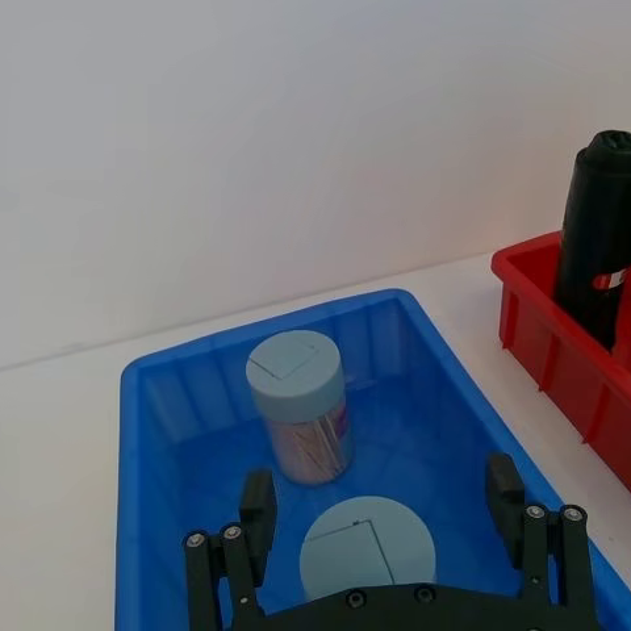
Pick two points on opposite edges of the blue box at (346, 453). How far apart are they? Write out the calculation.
Actual span ≈ 17.9 cm
Edge pixels: (118, 478), (511, 436)
Span in the image = √((511 − 118)² + (478 − 436)²) = 395 px
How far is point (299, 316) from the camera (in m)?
0.320
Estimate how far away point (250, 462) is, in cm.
31.6
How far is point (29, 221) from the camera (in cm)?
34.4
